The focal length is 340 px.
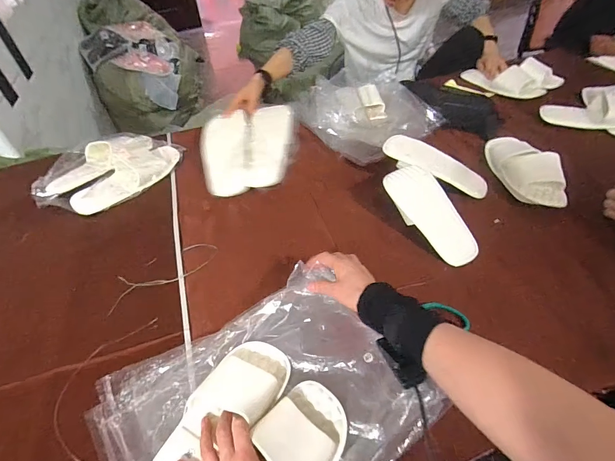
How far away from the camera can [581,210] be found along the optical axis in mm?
691

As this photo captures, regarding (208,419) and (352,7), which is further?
(352,7)

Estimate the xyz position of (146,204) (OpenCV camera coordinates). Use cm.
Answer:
(-36.8, -5.9, 77.8)

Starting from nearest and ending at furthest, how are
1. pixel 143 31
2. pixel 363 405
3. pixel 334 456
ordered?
pixel 334 456 → pixel 363 405 → pixel 143 31

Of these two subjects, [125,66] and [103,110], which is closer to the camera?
[125,66]

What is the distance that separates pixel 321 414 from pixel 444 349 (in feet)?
0.65

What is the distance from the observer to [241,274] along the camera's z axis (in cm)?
64.0

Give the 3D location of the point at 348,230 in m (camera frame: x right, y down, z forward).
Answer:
(0.083, -0.001, 0.684)

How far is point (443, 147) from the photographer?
86.1cm

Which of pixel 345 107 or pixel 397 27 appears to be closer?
pixel 345 107

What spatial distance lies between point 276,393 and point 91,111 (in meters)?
2.27

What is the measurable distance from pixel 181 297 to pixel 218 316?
0.08 meters

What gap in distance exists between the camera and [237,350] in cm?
50.7

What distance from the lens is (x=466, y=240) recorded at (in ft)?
2.06

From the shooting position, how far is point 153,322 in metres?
0.58

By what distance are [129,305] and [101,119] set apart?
6.890ft

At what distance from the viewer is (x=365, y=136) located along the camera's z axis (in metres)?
0.93

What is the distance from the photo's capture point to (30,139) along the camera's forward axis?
1.28 m

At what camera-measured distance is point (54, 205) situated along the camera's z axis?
78.1 centimetres

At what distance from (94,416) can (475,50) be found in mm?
1469

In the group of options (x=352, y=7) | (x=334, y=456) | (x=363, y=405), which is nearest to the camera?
(x=334, y=456)

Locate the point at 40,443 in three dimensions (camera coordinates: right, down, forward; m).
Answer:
(-0.364, 0.291, 0.463)

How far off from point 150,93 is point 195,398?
6.595ft
